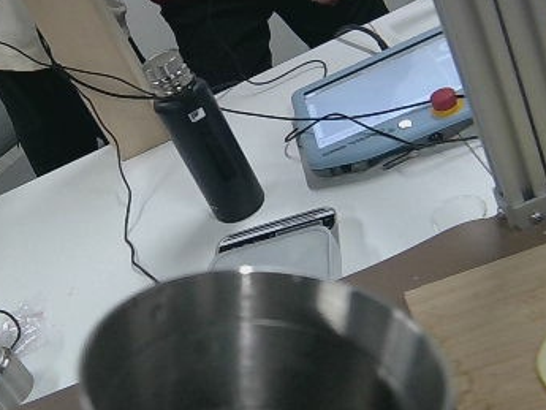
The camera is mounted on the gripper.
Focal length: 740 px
The surface at x=372, y=70 is more remote from the camera than the surface at x=385, y=214 by 20.6 centimeters.
The distance from the camera to the surface at x=21, y=284 comes out to 101.7 centimeters.
Depth comparison of the surface at x=241, y=27 and the surface at x=75, y=292: the farther is the surface at x=241, y=27.
